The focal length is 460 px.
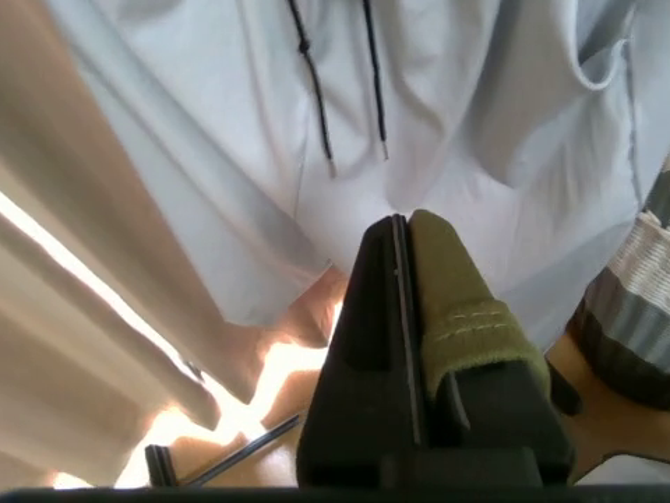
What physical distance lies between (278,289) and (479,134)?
407mm

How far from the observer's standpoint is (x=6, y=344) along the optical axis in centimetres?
65.3

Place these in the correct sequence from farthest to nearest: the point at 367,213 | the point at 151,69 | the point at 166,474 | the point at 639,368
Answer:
the point at 166,474 → the point at 639,368 → the point at 367,213 → the point at 151,69

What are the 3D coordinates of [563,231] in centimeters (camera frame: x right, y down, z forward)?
(16.8, -1.5, 32.9)

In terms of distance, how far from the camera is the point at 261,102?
1.151 ft

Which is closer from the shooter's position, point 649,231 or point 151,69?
point 151,69

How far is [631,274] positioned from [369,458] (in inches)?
28.05

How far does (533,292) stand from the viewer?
0.397m

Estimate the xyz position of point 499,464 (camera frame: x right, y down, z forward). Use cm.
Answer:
(2.2, 2.8, 5.9)

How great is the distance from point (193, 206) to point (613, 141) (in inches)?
16.62

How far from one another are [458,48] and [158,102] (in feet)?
0.829

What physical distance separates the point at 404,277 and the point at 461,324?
2.3 centimetres

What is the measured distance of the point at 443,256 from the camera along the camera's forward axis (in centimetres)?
10.7

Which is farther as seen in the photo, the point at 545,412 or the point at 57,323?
the point at 57,323

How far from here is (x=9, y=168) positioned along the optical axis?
432mm

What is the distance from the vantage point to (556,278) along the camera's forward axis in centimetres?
37.4

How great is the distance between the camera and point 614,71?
0.226m

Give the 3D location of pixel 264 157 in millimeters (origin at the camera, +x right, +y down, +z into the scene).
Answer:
(-58, -78, 387)

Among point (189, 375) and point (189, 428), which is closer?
point (189, 375)

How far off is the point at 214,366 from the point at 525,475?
2.711 ft

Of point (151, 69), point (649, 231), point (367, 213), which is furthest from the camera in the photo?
point (649, 231)

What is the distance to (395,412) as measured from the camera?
74 millimetres

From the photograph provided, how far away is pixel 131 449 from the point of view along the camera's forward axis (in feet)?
3.097
